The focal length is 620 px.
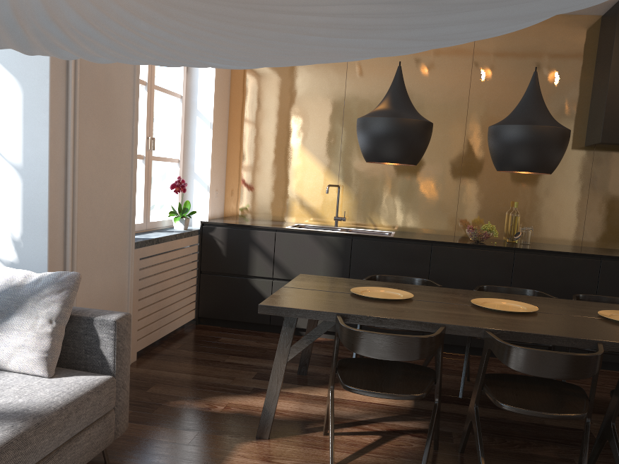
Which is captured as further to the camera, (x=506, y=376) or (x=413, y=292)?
(x=413, y=292)

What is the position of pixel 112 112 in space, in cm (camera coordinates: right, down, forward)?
(-114, -69, 367)

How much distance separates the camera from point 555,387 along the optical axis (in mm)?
2915

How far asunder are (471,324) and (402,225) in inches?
109

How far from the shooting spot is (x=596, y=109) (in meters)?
5.06

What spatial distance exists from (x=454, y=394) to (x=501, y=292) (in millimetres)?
782

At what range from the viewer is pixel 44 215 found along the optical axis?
310cm

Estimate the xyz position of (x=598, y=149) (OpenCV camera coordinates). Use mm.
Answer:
(2429, -693, 5300)

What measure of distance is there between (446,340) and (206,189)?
2.37m

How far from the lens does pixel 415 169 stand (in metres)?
5.57

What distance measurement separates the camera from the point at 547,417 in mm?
2604

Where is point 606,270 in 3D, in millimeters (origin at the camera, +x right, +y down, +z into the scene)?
(2237, 288, 4689)

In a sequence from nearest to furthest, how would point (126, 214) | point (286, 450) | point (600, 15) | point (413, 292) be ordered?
point (286, 450) < point (413, 292) < point (126, 214) < point (600, 15)

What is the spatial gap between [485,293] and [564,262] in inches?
49.5

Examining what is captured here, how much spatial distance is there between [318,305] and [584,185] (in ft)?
10.8

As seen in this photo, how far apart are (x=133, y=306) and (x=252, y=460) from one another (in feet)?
5.45

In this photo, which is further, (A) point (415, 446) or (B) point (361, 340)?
(A) point (415, 446)

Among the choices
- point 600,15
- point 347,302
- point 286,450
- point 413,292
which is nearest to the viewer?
point 286,450

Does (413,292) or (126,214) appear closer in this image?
(413,292)

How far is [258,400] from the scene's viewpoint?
3.59 metres

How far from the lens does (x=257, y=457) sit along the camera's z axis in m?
2.86

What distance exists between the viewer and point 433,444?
10.3 ft

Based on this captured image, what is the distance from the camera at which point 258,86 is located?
5.76 metres
